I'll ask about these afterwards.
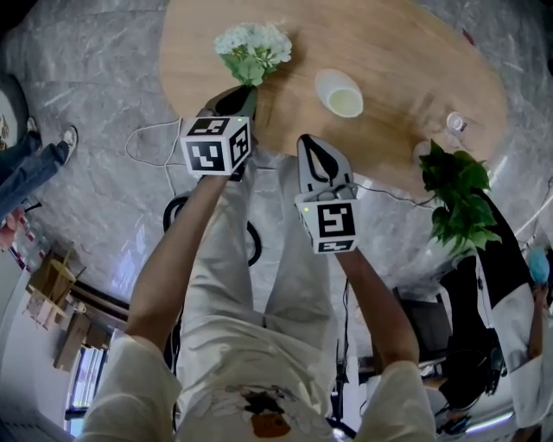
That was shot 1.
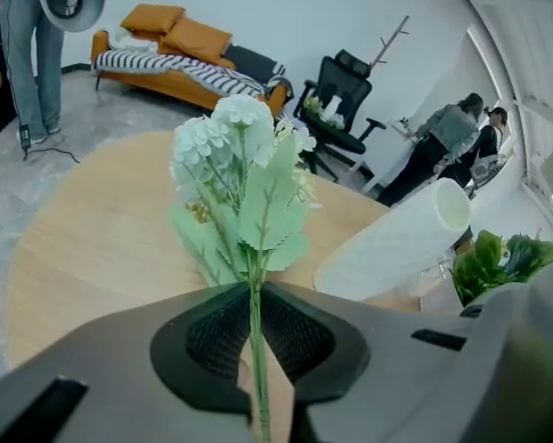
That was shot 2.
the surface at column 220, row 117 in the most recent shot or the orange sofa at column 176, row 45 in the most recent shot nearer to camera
the surface at column 220, row 117 in the most recent shot
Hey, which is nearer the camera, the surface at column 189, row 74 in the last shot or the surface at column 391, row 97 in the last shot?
the surface at column 189, row 74 in the last shot
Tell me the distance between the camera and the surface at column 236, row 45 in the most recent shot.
109.2cm
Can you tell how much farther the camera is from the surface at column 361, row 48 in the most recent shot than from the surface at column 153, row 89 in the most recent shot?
22.1cm
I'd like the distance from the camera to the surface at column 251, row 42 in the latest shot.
108.1cm
